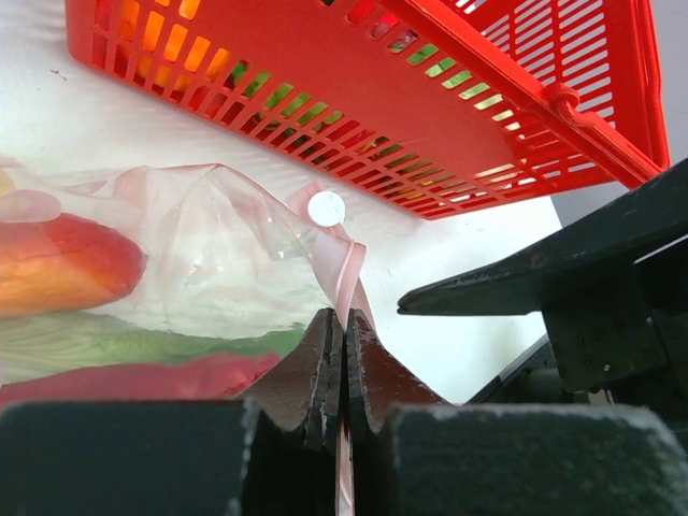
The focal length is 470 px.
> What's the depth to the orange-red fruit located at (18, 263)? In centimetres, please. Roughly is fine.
23 centimetres
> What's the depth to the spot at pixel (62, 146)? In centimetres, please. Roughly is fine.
34 centimetres
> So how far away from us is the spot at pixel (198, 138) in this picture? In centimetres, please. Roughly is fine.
39 centimetres
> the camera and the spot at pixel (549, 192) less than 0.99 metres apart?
Yes
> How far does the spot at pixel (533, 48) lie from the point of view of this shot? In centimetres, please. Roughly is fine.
48 centimetres
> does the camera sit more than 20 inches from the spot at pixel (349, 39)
No
